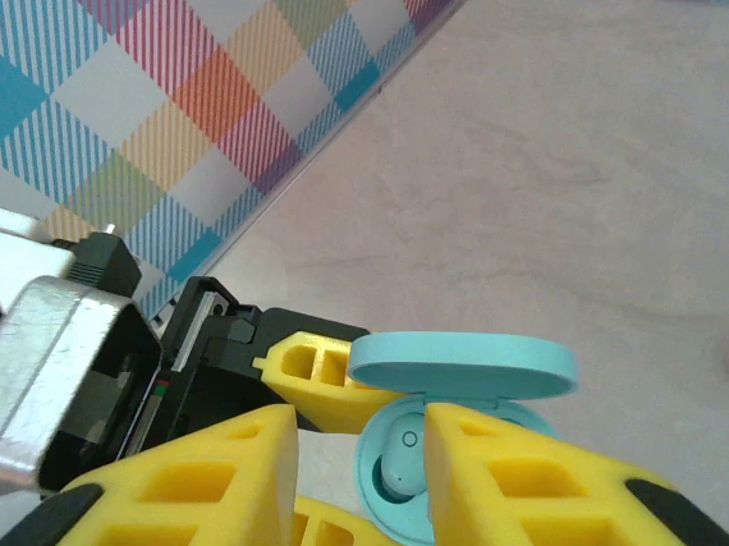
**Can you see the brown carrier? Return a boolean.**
False

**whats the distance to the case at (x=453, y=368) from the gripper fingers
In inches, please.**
1.5 inches.

